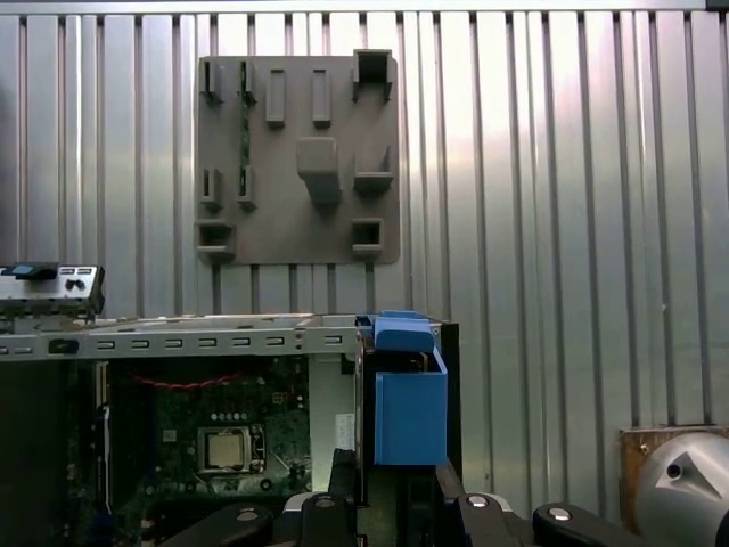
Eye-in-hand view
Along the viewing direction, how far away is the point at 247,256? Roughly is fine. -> The camera is 46 cm from the point at 247,256.
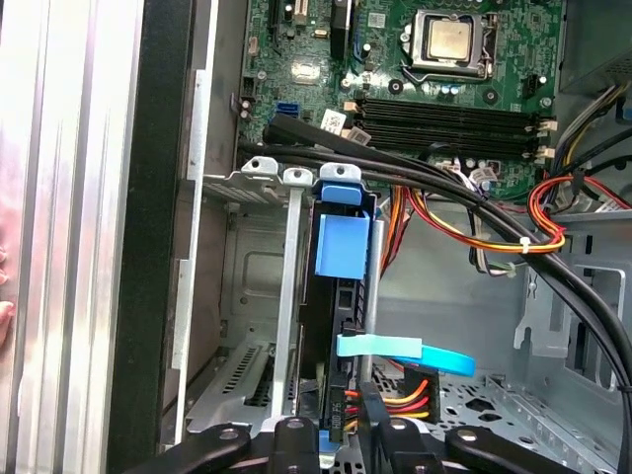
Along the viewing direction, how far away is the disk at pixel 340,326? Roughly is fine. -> The camera is 17 cm from the disk at pixel 340,326.
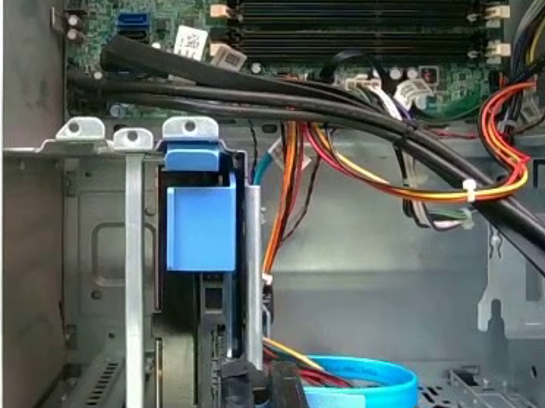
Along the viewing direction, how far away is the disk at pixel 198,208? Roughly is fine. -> The camera is 18 cm from the disk at pixel 198,208.
